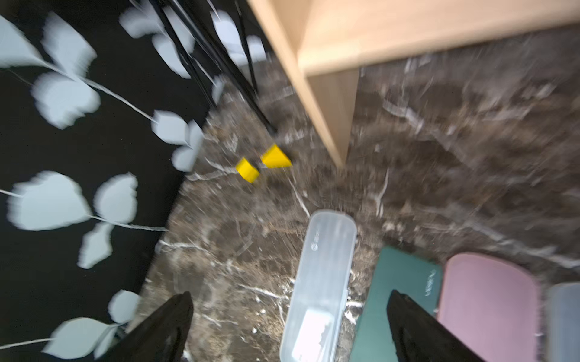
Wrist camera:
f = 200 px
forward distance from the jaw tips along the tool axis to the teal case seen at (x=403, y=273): 0.120 m
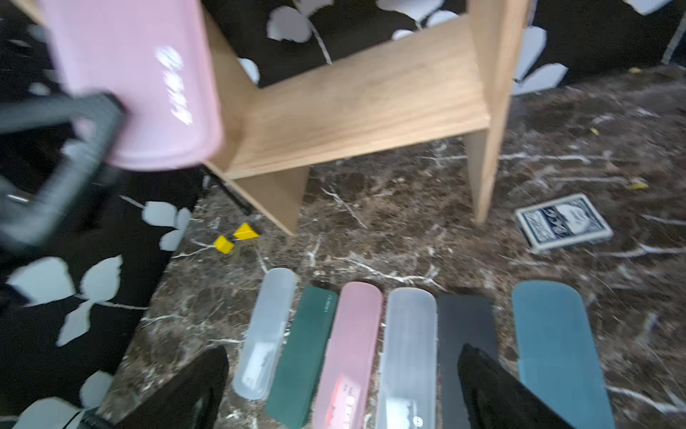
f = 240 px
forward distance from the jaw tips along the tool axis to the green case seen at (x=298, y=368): 0.193 m
